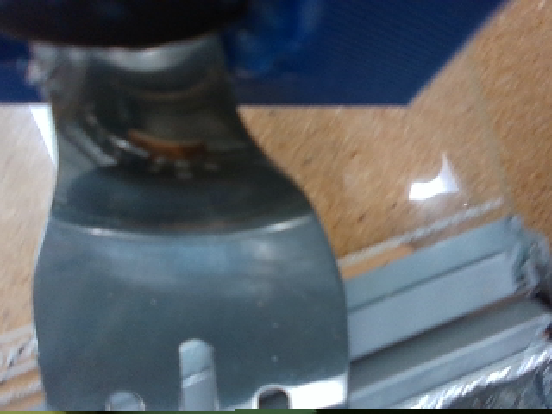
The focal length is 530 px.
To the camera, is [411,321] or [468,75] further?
[468,75]

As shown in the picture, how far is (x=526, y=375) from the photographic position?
0.155 m

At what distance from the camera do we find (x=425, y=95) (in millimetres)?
223

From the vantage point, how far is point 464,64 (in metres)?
0.223

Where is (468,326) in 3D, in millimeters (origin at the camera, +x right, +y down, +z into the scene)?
(56, 37, 163)

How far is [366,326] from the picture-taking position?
0.164 m

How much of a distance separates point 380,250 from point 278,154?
0.072 meters

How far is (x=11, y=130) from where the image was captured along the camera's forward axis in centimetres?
20.3

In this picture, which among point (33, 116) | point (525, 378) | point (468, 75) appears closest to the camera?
point (525, 378)

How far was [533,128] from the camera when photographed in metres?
0.234

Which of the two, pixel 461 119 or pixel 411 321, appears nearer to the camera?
pixel 411 321

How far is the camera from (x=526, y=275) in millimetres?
166

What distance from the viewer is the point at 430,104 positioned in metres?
0.224

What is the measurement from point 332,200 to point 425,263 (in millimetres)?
67

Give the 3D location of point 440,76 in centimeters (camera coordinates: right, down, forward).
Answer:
(6.5, -5.4, 22.2)

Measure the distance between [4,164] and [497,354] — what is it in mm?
187

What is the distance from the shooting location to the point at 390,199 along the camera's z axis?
0.230m

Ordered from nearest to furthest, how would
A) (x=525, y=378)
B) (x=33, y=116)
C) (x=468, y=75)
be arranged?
1. (x=525, y=378)
2. (x=33, y=116)
3. (x=468, y=75)

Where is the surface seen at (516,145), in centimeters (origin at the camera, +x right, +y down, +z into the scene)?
(10.2, -2.6, 23.4)

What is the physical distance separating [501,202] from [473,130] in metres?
0.036

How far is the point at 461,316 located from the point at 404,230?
0.074 m

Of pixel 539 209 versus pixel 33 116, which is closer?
pixel 33 116
